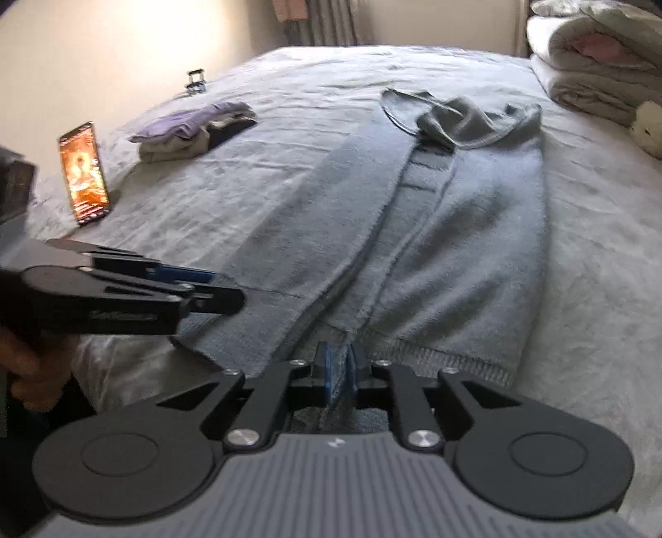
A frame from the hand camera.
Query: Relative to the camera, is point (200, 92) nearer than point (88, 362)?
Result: No.
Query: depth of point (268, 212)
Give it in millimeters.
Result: 296 millimetres.
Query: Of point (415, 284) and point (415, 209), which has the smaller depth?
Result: Point (415, 284).
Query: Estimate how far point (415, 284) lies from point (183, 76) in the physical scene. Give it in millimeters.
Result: 2292 millimetres.
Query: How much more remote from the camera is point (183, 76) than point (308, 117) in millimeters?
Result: 1143 millimetres.
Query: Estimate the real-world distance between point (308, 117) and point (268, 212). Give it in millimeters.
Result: 294 millimetres.
